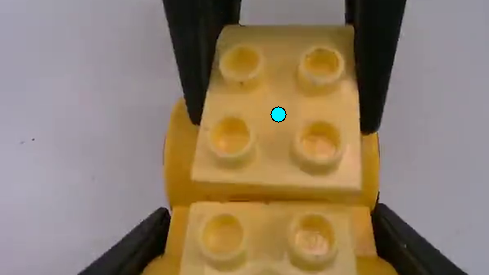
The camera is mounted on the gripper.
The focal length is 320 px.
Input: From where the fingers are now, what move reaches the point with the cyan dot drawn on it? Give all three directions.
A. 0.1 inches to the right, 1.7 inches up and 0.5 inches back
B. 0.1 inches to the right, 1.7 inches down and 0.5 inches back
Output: A
